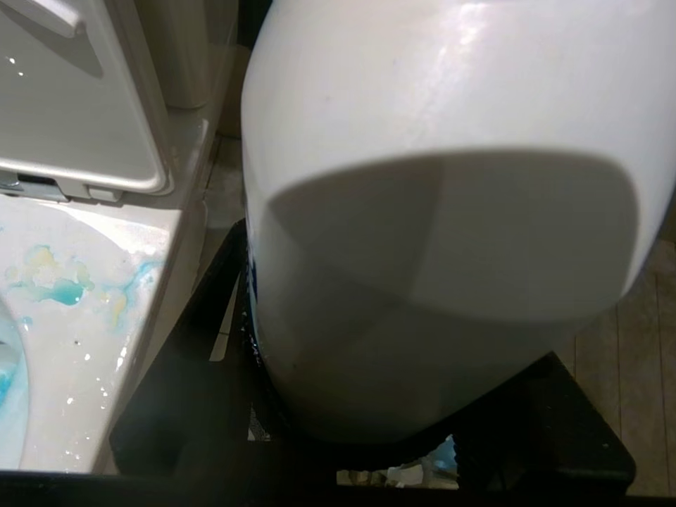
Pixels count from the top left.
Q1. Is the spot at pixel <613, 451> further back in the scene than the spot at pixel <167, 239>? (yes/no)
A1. No

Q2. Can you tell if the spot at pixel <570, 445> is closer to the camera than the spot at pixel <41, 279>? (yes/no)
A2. Yes

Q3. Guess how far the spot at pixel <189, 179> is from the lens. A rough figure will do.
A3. 358 millimeters

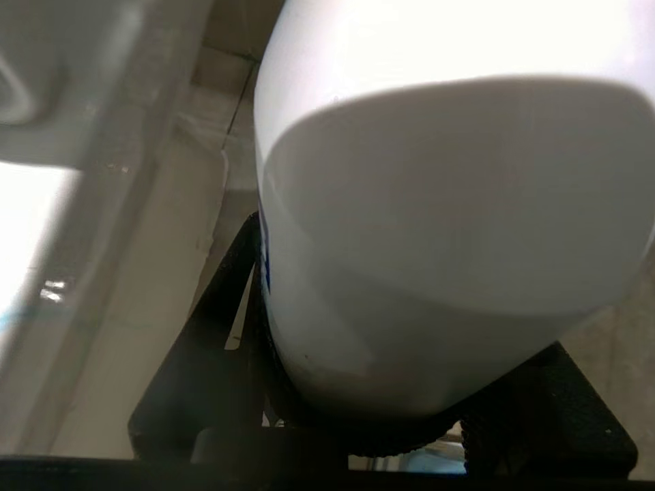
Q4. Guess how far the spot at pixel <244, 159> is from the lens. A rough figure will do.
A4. 603 millimeters

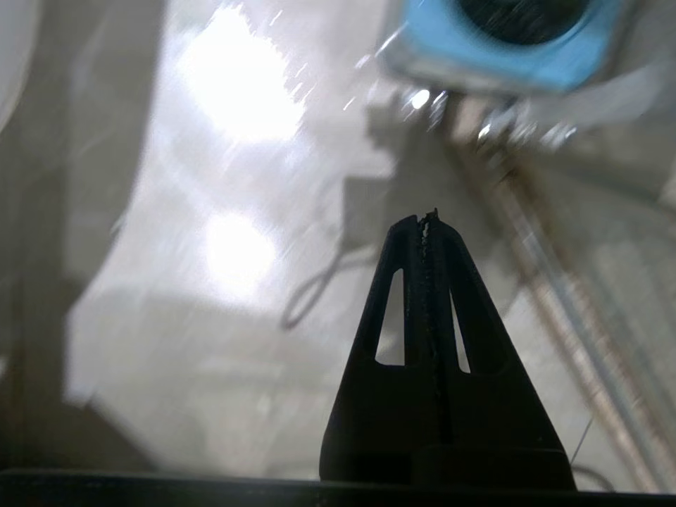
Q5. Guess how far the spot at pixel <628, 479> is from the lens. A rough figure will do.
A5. 512 millimeters

